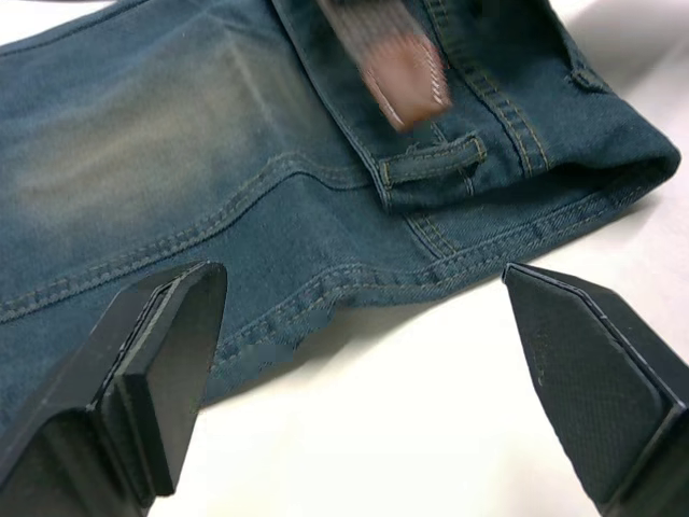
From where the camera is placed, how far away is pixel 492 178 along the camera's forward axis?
0.621ft

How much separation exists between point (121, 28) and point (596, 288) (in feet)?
1.076

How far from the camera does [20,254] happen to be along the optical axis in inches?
8.69

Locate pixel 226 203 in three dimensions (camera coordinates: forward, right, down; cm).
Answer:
(21.0, -5.8, -2.7)

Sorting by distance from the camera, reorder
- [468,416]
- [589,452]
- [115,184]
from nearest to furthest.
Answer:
[589,452]
[468,416]
[115,184]

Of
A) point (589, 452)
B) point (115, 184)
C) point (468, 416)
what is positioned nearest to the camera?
point (589, 452)

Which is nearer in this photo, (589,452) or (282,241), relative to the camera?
(589,452)

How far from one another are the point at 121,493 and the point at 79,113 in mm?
257

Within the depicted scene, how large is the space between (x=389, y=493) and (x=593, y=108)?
0.182m

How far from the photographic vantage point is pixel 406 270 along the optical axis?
185mm

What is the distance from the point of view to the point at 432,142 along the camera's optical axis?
0.198 metres

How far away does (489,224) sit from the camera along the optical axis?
19.4cm

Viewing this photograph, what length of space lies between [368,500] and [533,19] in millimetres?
228

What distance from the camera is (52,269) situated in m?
0.214

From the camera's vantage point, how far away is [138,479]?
0.064 metres

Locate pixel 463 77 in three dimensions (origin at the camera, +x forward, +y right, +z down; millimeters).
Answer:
(213, 60, -91)

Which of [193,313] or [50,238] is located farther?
[50,238]

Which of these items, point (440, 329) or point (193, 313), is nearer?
point (193, 313)

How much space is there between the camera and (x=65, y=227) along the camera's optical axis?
22.2 centimetres

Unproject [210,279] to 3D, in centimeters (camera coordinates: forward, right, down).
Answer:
(8.8, -2.8, 0.5)

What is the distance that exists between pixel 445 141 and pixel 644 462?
15.7cm

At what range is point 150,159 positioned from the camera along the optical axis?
0.232 m

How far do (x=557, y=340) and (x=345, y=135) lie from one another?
16.2 centimetres
